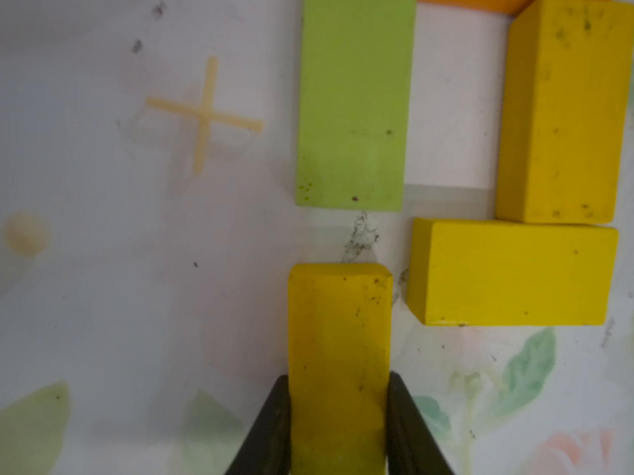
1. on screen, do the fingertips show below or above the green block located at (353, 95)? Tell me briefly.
In the image, the fingertips are below the green block located at (353, 95).
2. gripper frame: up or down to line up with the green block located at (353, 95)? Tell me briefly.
Move the gripper up.
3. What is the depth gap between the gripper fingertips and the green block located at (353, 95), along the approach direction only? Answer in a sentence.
The along-axis distance from the fingertips to the green block located at (353, 95) works out to 0.8 inches.
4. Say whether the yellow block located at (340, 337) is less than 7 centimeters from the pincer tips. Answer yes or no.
yes
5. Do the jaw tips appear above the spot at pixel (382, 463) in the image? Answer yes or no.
Yes.
